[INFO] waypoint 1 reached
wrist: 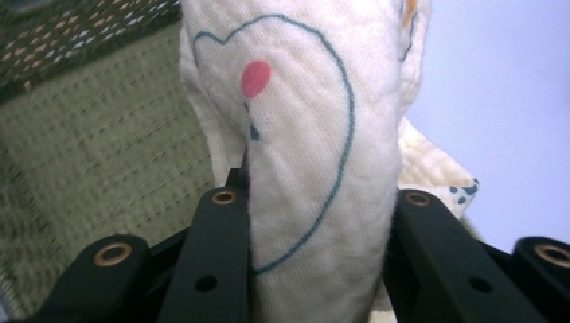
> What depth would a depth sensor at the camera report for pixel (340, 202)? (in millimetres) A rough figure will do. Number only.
64
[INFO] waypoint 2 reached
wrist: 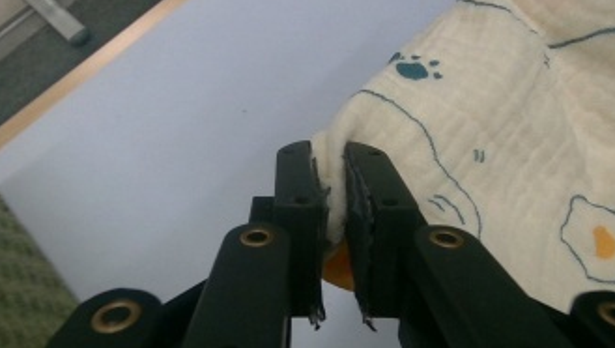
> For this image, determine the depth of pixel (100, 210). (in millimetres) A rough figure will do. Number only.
276
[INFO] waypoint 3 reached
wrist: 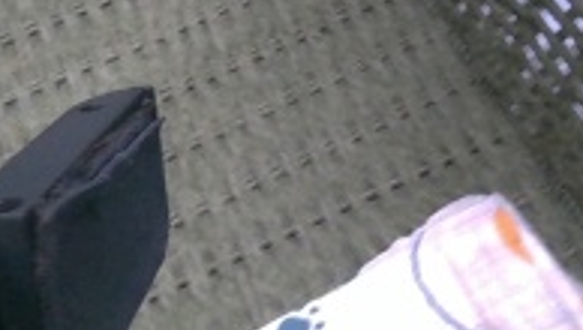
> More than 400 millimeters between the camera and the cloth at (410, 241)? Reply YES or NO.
NO
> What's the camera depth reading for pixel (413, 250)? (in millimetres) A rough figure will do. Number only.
193
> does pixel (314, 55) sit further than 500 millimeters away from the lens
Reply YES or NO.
NO
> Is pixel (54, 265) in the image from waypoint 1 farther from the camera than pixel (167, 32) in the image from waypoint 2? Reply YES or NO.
NO
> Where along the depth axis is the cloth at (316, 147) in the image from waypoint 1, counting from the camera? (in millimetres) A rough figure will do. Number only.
63
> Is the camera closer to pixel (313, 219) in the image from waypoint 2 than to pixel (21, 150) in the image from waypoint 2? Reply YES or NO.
YES
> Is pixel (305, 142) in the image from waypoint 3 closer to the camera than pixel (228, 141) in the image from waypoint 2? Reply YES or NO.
YES
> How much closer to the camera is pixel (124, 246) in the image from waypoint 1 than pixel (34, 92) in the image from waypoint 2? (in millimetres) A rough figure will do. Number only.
1165
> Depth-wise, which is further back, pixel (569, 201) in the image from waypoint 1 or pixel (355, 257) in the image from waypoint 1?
pixel (569, 201) in the image from waypoint 1
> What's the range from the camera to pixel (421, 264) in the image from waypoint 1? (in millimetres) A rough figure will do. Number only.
62
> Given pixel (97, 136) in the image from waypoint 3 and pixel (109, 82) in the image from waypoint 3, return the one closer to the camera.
pixel (97, 136) in the image from waypoint 3
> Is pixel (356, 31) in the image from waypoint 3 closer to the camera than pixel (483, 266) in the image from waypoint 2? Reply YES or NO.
NO
